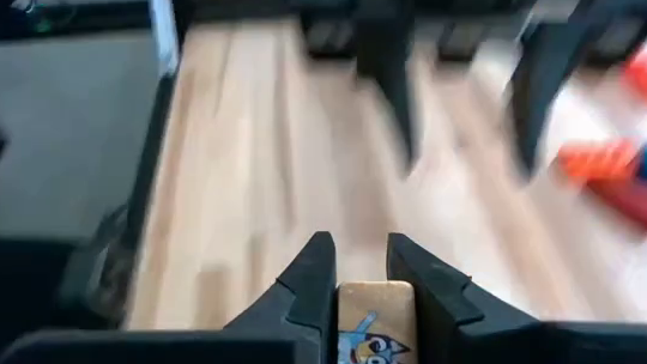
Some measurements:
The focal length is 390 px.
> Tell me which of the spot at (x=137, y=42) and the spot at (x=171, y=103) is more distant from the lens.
the spot at (x=137, y=42)
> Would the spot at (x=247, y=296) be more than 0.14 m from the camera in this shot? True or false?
true
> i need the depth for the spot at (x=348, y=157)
~0.417 m
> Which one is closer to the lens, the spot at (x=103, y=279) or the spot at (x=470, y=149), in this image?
the spot at (x=103, y=279)
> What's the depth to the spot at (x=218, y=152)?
~0.427 m
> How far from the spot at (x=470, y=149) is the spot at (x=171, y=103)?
~0.357 m
